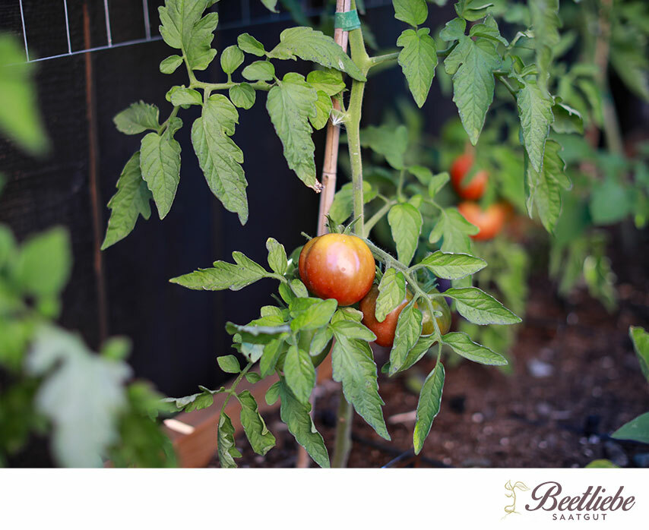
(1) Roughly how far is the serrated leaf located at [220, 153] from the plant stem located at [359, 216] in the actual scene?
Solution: 143 millimeters.
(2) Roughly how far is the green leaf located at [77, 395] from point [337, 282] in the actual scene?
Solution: 268 millimeters.
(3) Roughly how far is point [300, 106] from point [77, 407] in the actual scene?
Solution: 293 millimeters.
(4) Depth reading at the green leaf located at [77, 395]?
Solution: 517 millimeters.
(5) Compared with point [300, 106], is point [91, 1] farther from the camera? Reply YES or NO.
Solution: YES.
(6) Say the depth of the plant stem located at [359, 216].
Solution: 798 millimeters.
